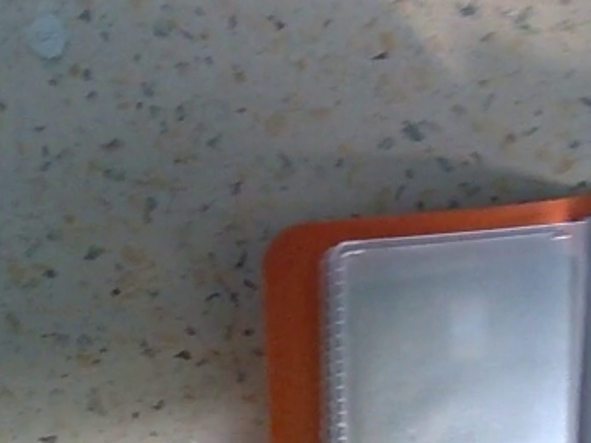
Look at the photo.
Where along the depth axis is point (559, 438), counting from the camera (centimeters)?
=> 13.6 cm
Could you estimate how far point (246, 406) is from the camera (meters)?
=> 0.132 m
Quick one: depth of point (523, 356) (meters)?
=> 0.131 m
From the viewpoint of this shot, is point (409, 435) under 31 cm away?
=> yep
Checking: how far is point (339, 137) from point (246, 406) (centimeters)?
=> 5.7 cm
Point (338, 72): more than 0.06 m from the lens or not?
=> yep
